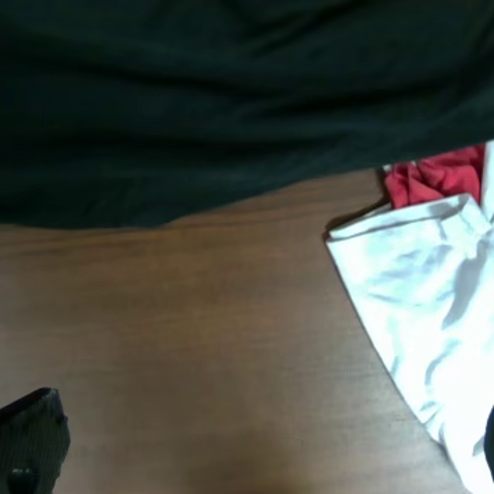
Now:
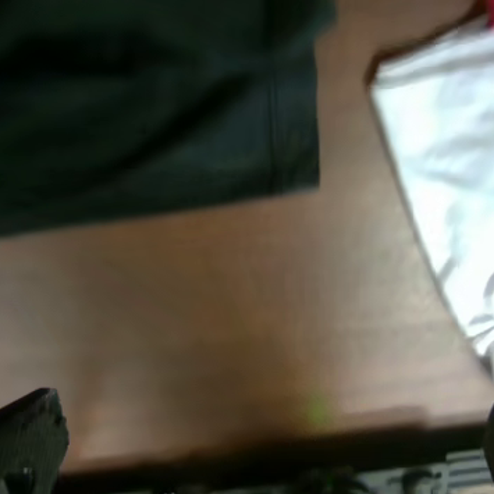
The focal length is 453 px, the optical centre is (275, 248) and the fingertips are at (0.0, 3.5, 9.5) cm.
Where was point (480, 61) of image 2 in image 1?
[390, 226]
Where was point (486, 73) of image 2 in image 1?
[394, 233]
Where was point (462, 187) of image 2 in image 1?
[393, 304]
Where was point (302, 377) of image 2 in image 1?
[296, 465]
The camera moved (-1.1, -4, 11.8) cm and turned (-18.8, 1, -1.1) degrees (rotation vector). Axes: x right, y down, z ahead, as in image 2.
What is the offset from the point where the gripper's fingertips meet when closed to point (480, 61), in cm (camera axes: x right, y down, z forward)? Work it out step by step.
In image 1: (390, 226)
Lens distortion: small
With the camera's turn undone = (390, 226) rotated by (18.8, -1, 1.1) degrees = (392, 72)
Disparity in x = 392 − 480 = -88 px
Pixels from centre = 392 − 275 = 117 px
Depth = (focal length × move right − pixels from centre × move ahead) ÷ disparity = (453 × (-1.1) − 117 × 11.8) ÷ (-88) = (-498.3 − 1380.6) ÷ (-88) = -1878.9 ÷ (-88) = 21.4 cm
Right of the camera = (x − centre x) × depth ÷ focal length = (480 − 275) × 21.4 ÷ 453 = 9.7 cm
Down from the camera = (y − centre y) × depth ÷ focal length = (61 − 248) × 21.4 ÷ 453 = -8.8 cm
From the fingertips = (right, down, depth) − fingertips = (9.7, -8.8, 21.4) − (0.0, 3.5, 9.5) = (9.7, -12.3, 11.9) cm
Between the fingers? no
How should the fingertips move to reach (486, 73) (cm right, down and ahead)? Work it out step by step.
In image 1: (394, 233)
Lens distortion: small
With the camera's turn undone = (394, 233) rotated by (18.8, -1, 1.1) degrees = (395, 80)
Disparity in x = 395 − 486 = -91 px
Pixels from centre = 395 − 275 = 120 px
Depth = (focal length × move right − pixels from centre × move ahead) ÷ disparity = (453 × (-1.1) − 120 × 11.8) ÷ (-91) = (-498.3 − 1416) ÷ (-91) = -1914.3 ÷ (-91) = 21.0 cm
Right of the camera ≈ 9.9 cm
Down from the camera ≈ -8.3 cm
From the fingertips = (right, down, depth) − fingertips = (9.9, -8.3, 21.0) − (0.0, 3.5, 9.5) = (9.9, -11.8, 11.5) cm
Between the fingers? no
